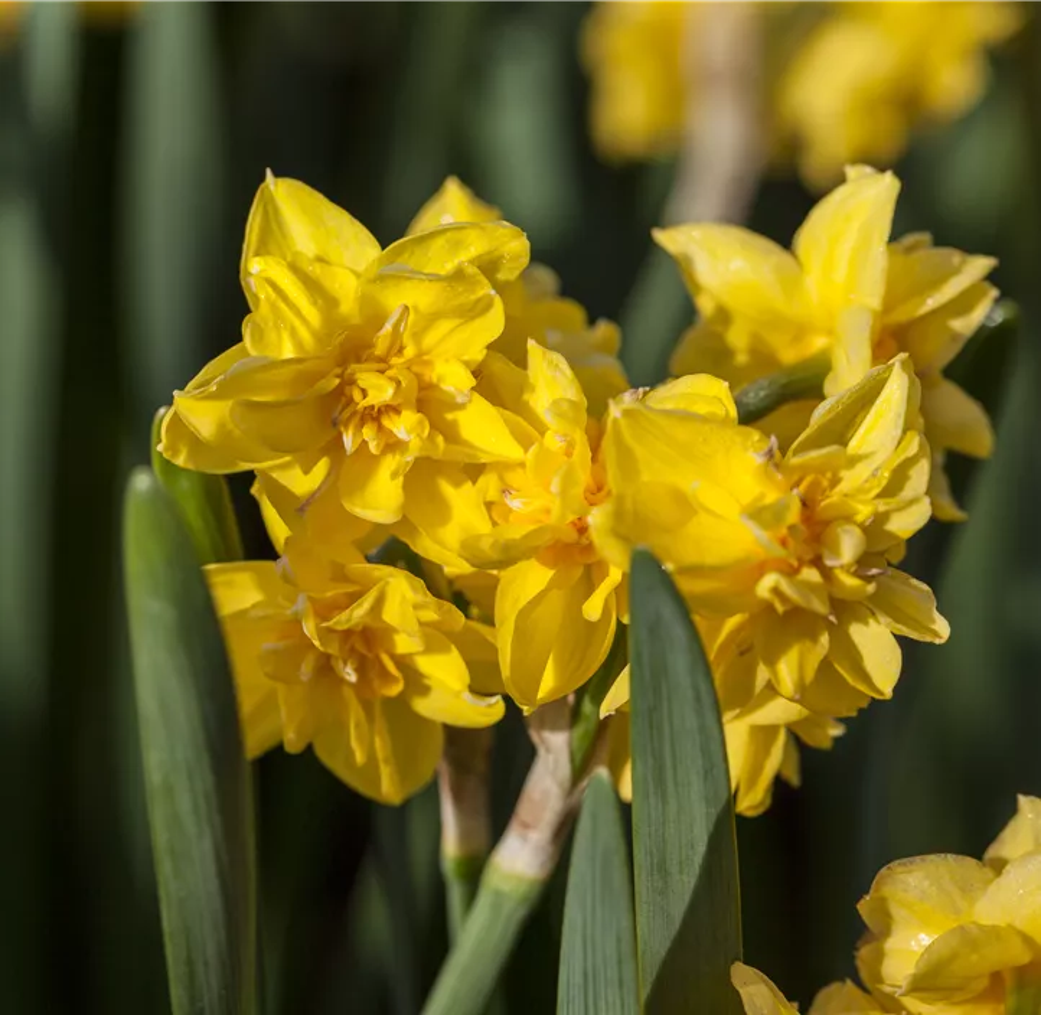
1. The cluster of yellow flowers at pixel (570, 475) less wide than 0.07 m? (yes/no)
no
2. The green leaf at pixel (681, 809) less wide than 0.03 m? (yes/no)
yes
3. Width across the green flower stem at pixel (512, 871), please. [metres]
I'd put it at 0.009 m.
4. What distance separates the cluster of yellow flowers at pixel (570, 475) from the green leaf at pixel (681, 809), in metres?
Close to 0.047 m.
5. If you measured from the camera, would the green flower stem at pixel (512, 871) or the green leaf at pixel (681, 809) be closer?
The nearer one is the green leaf.
